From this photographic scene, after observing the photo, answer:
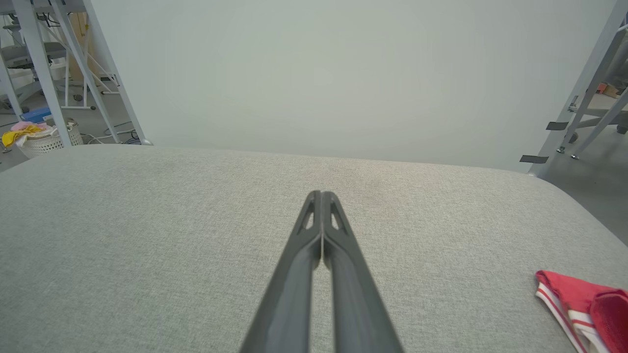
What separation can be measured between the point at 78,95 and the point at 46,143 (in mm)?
1339

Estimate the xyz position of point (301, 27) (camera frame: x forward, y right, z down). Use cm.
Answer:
(53.6, -2.5, -33.5)

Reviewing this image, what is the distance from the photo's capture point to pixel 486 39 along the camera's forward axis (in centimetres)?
48.5

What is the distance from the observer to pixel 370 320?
0.182 feet

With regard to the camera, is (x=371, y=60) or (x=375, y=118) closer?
(x=371, y=60)

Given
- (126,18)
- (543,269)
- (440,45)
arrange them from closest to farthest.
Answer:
(543,269) < (440,45) < (126,18)

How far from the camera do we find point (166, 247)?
0.27 m

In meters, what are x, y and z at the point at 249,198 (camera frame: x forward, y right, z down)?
(0.334, -0.087, 0.032)

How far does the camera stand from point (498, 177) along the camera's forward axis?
1.333ft

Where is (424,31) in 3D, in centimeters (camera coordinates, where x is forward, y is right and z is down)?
(49.8, 23.4, -30.5)

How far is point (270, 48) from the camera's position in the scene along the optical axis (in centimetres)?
57.3

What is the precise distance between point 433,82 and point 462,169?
0.24m

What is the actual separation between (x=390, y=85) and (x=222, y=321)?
22.26 inches

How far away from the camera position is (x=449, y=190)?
14.15 inches

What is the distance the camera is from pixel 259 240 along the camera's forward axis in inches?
10.70

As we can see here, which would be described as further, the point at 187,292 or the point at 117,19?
the point at 117,19

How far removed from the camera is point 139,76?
2.228 ft

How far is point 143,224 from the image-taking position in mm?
294

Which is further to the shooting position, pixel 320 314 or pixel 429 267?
pixel 429 267

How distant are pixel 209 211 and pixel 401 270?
24.0cm

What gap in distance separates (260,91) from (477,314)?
0.62m

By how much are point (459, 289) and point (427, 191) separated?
0.520 feet

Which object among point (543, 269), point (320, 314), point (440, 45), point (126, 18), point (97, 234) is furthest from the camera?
point (126, 18)
